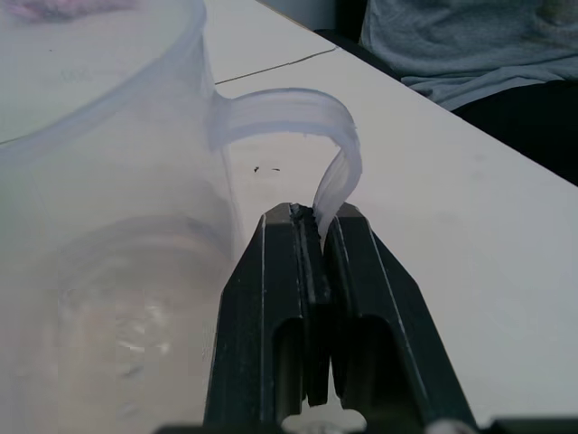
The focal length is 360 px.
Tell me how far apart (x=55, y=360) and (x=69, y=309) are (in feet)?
0.062

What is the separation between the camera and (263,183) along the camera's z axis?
0.170 m

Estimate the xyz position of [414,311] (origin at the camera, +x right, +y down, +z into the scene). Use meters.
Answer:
(0.022, 0.017, 0.062)

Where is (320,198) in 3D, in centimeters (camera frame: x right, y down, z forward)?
(0.7, -0.4, 8.0)

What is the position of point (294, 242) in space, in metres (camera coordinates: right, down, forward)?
(0.001, 0.005, 0.069)

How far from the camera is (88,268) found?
0.147m

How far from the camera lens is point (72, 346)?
0.432ft

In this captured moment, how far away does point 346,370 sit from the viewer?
65 mm

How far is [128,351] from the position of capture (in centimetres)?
13.1

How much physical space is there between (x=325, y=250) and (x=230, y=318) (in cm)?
2.2

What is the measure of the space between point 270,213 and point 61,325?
111 millimetres

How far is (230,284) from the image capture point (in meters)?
0.065

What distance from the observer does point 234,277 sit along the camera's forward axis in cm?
6.6

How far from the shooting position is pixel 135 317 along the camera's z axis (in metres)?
0.137

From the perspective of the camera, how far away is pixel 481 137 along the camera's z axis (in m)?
0.215
